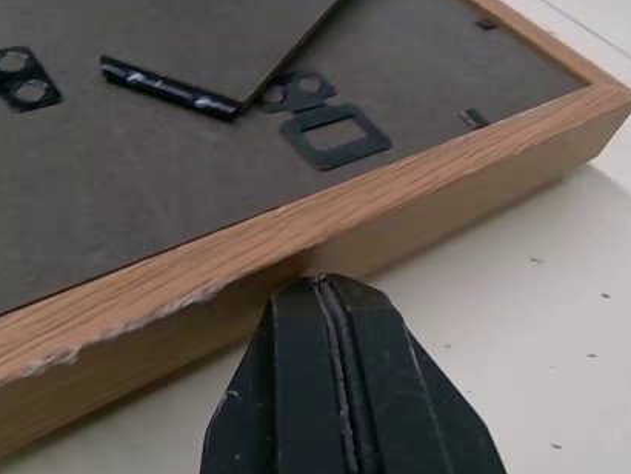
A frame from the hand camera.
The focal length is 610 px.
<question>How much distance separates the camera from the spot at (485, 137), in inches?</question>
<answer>around 5.1 in</answer>
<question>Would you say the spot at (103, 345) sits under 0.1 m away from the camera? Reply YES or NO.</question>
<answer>YES</answer>
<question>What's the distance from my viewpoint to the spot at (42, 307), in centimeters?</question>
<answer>around 7.9 cm</answer>
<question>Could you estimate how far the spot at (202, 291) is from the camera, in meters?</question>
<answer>around 0.087 m</answer>
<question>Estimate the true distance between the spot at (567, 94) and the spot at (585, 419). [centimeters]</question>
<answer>around 7.6 cm</answer>
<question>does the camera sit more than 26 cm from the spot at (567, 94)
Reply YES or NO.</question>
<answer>NO</answer>
